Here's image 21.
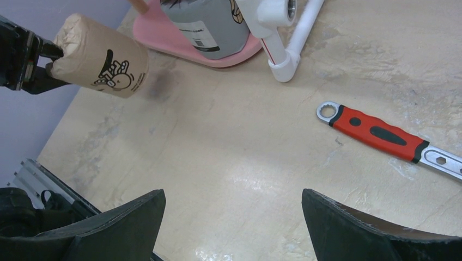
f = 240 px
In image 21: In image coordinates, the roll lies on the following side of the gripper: left.
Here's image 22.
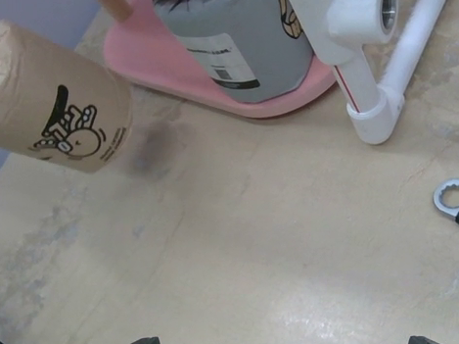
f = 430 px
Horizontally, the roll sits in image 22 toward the left.
